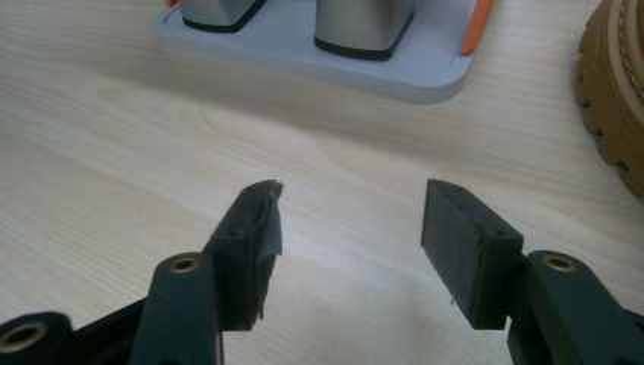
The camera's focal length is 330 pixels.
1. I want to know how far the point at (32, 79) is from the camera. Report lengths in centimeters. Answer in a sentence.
The point at (32, 79) sits about 25.9 cm away.
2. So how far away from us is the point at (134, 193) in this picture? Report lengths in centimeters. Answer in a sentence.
It's roughly 18.3 cm from the lens.
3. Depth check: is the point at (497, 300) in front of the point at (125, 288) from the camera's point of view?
Yes.
